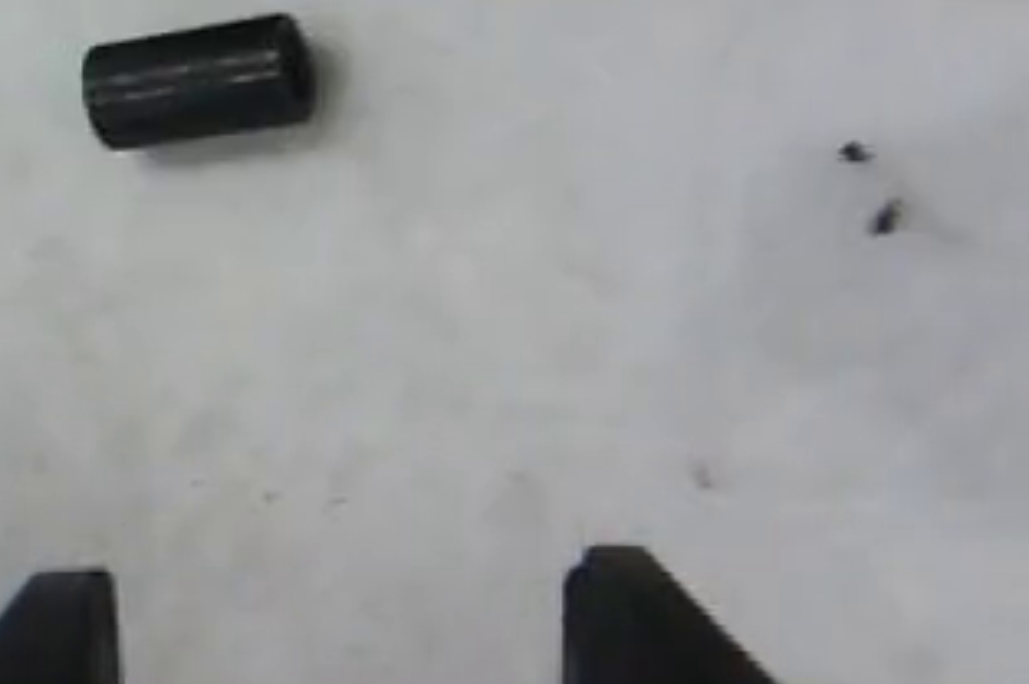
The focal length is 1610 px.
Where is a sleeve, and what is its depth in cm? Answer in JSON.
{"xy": [198, 80], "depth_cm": 25.1}
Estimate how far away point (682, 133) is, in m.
0.241
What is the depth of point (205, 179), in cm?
26.2
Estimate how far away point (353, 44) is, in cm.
25.8
